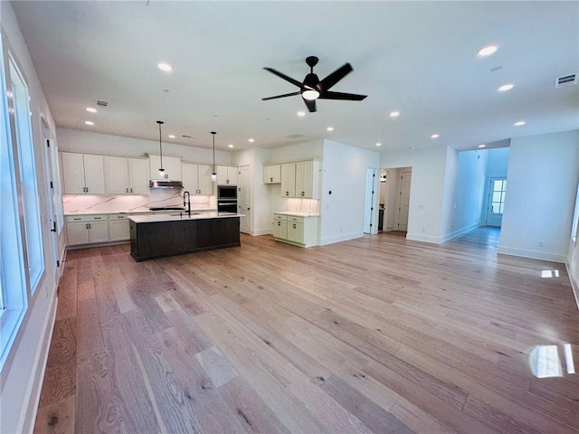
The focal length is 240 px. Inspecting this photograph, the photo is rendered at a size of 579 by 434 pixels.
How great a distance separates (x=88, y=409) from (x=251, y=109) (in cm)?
410

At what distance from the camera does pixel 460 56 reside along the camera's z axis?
8.00 feet

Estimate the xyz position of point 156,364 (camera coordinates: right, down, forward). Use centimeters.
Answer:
(-113, 126, 204)

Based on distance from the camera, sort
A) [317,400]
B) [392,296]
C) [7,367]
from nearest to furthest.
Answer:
1. [7,367]
2. [317,400]
3. [392,296]

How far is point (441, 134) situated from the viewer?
5586mm

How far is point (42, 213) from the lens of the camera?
270cm

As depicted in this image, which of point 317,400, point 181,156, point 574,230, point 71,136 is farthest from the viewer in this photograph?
point 181,156

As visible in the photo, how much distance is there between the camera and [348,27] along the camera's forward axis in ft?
6.77

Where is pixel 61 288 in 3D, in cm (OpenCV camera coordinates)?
(-334, 106, 350)

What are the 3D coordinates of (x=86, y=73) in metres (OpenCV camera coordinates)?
(-2.53, -1.78, 2.97)

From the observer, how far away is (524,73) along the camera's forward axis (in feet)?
8.95

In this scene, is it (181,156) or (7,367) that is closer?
(7,367)

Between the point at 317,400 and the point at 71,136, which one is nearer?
the point at 317,400

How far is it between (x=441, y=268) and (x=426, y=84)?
3.42 meters

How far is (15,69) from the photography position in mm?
1926

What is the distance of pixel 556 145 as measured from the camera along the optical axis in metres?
5.25

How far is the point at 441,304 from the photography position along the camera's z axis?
3211 millimetres

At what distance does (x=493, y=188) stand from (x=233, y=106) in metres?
11.8

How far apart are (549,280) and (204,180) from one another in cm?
838

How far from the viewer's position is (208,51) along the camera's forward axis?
8.00 ft

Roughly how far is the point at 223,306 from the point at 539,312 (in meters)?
4.02

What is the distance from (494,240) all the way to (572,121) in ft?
13.6
